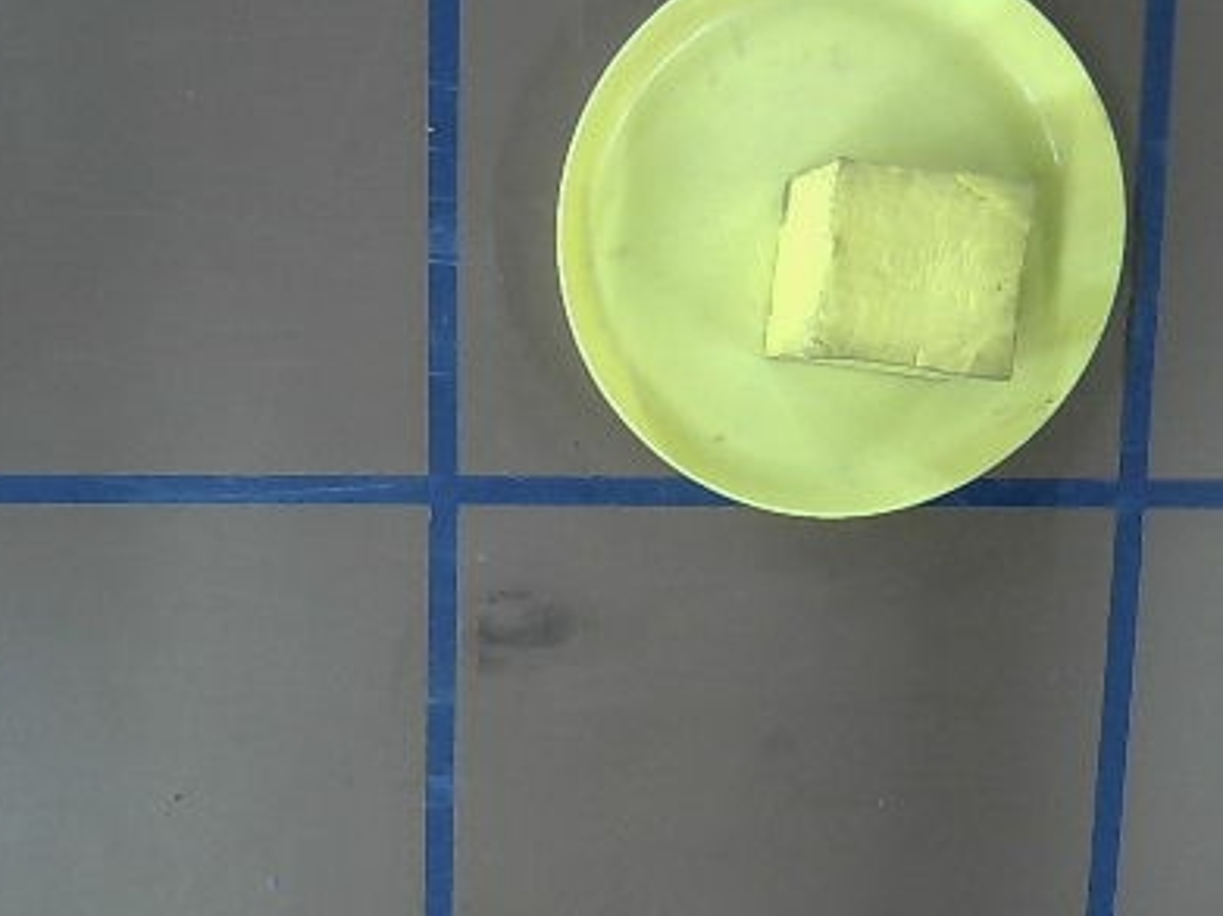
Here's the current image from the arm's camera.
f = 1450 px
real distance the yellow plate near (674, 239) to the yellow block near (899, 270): 8.4 centimeters
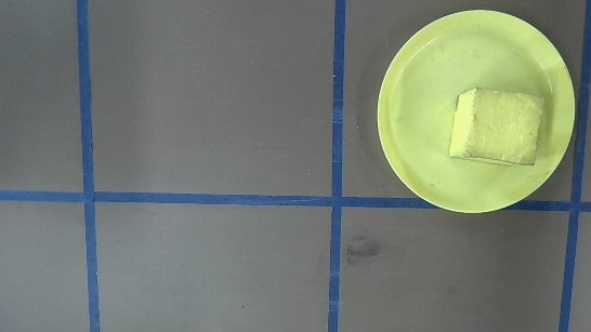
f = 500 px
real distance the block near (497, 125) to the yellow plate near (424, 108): 8.2 centimeters
